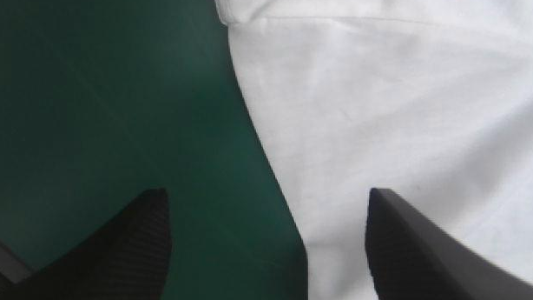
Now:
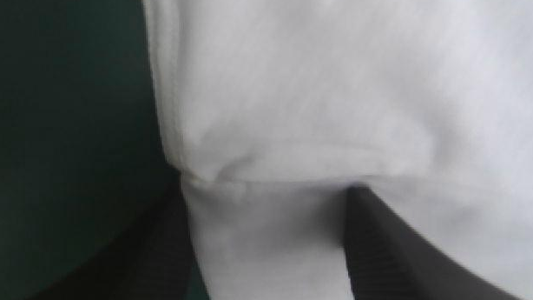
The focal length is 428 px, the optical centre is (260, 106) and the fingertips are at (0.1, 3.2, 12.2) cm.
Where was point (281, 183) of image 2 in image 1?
[288, 17]
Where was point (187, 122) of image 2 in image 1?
out of view
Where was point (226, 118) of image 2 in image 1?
out of view
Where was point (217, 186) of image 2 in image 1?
[250, 22]
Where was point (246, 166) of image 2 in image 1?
[267, 7]
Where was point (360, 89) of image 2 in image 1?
out of view
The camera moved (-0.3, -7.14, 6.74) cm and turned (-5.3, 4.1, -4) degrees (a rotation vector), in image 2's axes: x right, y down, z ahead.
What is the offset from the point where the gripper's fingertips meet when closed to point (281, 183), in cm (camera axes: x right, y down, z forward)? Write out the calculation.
Same point in image 1: (288, 17)
Lens distortion: small
Corrected for the turn = (288, 17) rotated by (5.3, -4.1, 4) degrees = (265, -24)
Disparity in y = -24 − 183 = -207 px
Pixels from centre = -24 − 106 = -130 px
Depth = (focal length × move down − pixels from centre × move ahead) / disparity = (428 × (-7.14) − (-130) × 6.74) / (-207) = (-3055.92 − (-876.2)) / (-207) = -2179.72 / (-207) = 10.5 cm
Right of the camera = (x − centre x) × depth / focal length = (281 − 260) × 10.5 / 428 = 0.5 cm
Down from the camera = (y − centre y) × depth / focal length = (183 − 106) × 10.5 / 428 = 1.9 cm
Offset = (right, down, depth) − fingertips = (0.5, 1.9, 10.5) − (0.1, 3.2, 12.2) = (0.4, -1.3, -1.7) cm
Between the fingers? no
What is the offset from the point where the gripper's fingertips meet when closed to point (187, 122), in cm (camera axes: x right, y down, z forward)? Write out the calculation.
Same point in image 1: out of view, so can't triangulate
Estimated depth ≈ 10.4 cm
Right of the camera = (x − centre x) × depth / focal length = (187 − 260) × 10.4 / 428 = -1.8 cm
Down from the camera = (y − centre y) × depth / focal length = (122 − 106) × 10.4 / 428 = 0.4 cm
Offset = (right, down, depth) − fingertips = (-1.8, 0.4, 10.4) − (0.1, 3.2, 12.2) = (-1.9, -2.8, -1.8) cm
Between the fingers? no
